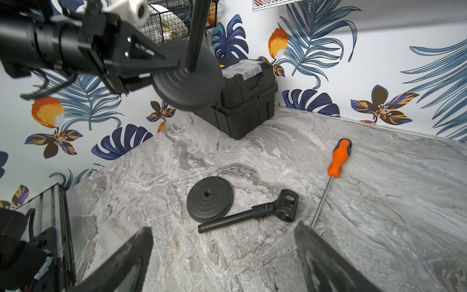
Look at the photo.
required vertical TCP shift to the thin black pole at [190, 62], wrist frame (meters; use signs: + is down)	-0.080
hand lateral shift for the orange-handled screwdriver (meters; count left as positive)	-0.266
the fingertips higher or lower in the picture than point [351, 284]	higher
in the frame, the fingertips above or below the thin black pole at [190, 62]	below
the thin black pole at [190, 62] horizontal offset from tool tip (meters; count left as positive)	0.053
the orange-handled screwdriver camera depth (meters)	0.375
